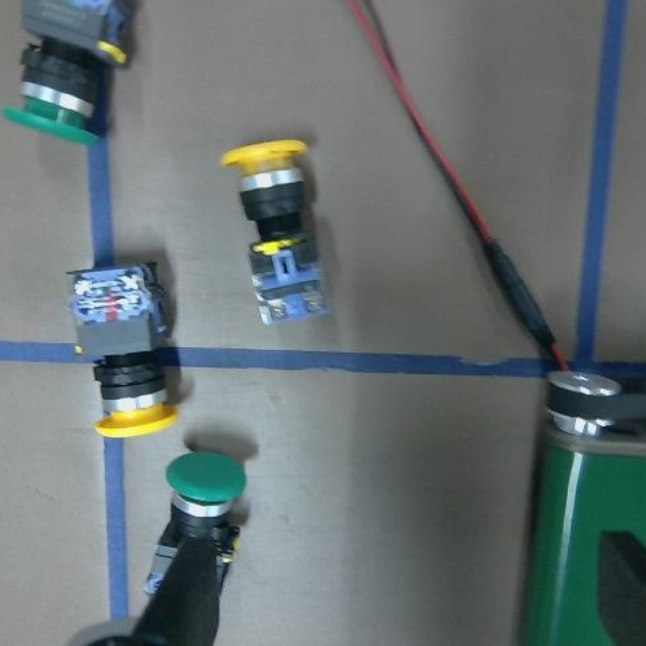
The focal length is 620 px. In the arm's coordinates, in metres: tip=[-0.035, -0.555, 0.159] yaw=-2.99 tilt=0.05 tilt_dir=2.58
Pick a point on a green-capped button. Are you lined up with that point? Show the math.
Green-capped button: at (207, 478)
Spot straight below the gripper: (368, 392)
Error right in the image ≈ -0.079 m
Error up in the image ≈ -0.033 m
Image right, in the arm's axes = (cos(yaw), sin(yaw)) = (cos(-2.99), sin(-2.99)) = (-0.989, -0.151)
Image up, in the arm's axes = (-sin(yaw), cos(yaw)) = (0.151, -0.989)
Move = error right · image right + error up · image up = -0.079 · (-0.989, -0.151) + (-0.033) · (0.151, -0.989) = (0.073, 0.045) m
Target = tip + move = (-0.035, -0.555) + (0.073, 0.045) = (0.038, -0.510) m
Length of the move = √(0.073² + 0.045²) = 0.086 m
Lined up (within 0.02 m)? 0.086 ≥ 0.02, so no
